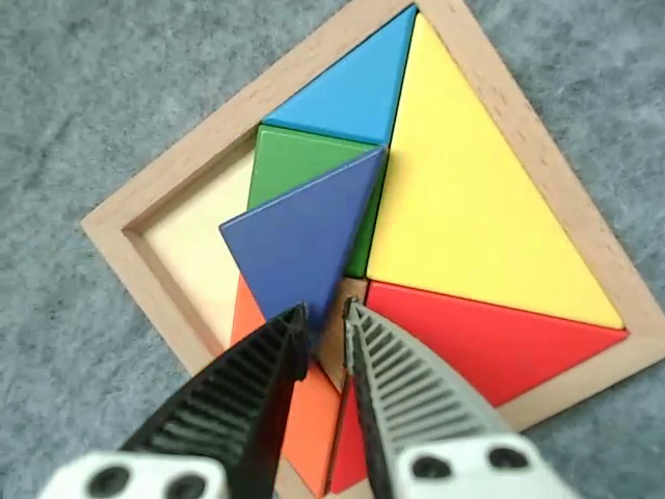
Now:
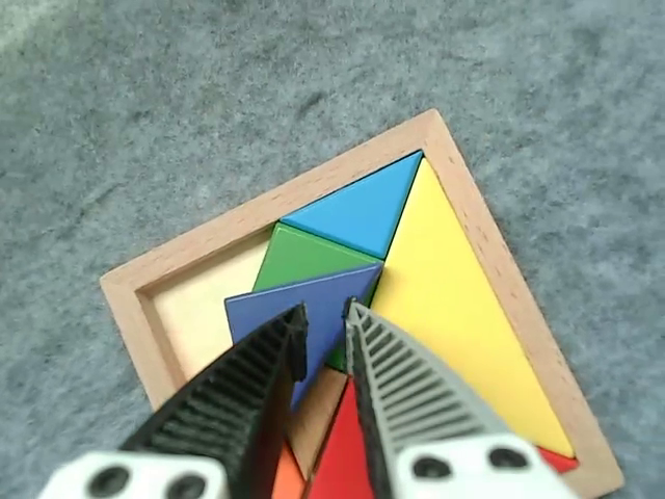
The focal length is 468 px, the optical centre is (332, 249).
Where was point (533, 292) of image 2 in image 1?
[565, 155]
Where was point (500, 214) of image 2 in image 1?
[518, 69]
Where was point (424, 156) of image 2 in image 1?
[419, 11]
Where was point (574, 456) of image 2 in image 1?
[623, 327]
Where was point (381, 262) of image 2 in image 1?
[386, 148]
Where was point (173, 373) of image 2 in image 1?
[183, 309]
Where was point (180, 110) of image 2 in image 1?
[121, 11]
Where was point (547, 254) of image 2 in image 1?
[577, 107]
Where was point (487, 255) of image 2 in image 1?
[509, 120]
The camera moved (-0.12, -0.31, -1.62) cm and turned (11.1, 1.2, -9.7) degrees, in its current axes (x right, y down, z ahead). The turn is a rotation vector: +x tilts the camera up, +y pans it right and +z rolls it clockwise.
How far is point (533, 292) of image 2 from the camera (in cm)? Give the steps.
In image 1: (565, 155)
Lens distortion: small
Without the rotation = (565, 155) rotated by (-11.1, -1.2, 9.7) degrees = (555, 286)
Shift in x = 555 - 533 = 22 px
Pixels from centre = 555 - 332 = 223 px
Depth = (focal length · move right - pixels from centre · move ahead) / shift = (468 · (-0.12) - 223 · (-1.62)) / 22 = (-56.16 - (-361.26)) / 22 = 305.1 / 22 = 13.9 cm
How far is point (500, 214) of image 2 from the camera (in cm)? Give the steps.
In image 1: (518, 69)
Lens distortion: small
Without the rotation = (518, 69) rotated by (-11.1, -1.2, 9.7) degrees = (517, 198)
Shift in x = 517 - 500 = 17 px
Pixels from centre = 517 - 332 = 185 px
Depth = (focal length · move right - pixels from centre · move ahead) / shift = (468 · (-0.12) - 185 · (-1.62)) / 17 = (-56.16 - (-299.7)) / 17 = 243.54 / 17 = 14.3 cm
